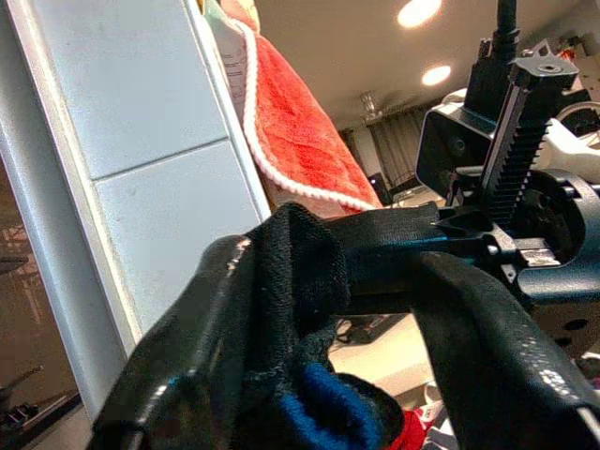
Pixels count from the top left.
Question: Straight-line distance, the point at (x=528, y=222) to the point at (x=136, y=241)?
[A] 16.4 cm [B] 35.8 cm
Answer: B

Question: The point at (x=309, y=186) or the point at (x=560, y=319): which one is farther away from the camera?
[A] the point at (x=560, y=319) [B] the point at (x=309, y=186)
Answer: B

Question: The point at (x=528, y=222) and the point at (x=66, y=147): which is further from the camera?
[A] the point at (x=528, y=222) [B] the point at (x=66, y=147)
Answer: B

